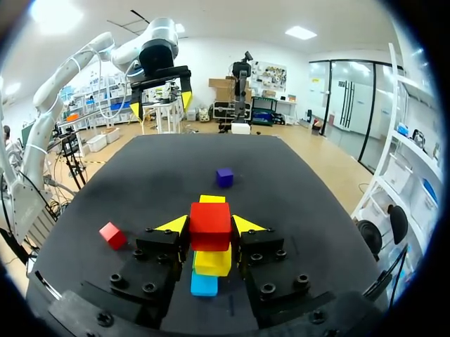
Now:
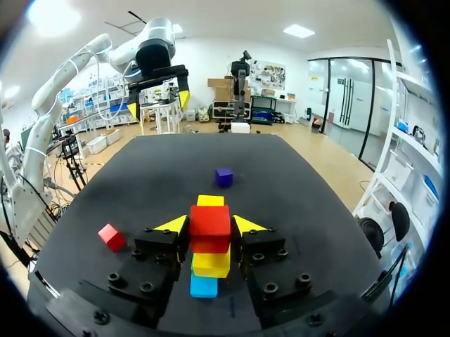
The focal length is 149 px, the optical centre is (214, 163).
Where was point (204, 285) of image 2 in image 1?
[204, 283]
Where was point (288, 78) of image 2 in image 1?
[289, 80]
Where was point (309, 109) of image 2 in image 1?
[309, 110]
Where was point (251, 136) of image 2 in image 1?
[251, 137]
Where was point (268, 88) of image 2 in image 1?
[269, 89]
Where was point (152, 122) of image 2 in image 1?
[153, 121]
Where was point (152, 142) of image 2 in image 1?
[153, 141]
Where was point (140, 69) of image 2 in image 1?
[143, 68]
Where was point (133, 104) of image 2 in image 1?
[136, 104]
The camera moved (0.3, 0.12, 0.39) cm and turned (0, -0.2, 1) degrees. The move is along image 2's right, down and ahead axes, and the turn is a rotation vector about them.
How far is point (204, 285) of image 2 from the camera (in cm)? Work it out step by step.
Match in image 1: (204, 283)
Lens distortion: too large to triangulate
Estimated depth ≈ 12.2 cm
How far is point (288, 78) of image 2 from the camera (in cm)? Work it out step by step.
Match in image 1: (289, 80)
Lens distortion: too large to triangulate
Estimated depth ≈ 367.2 cm
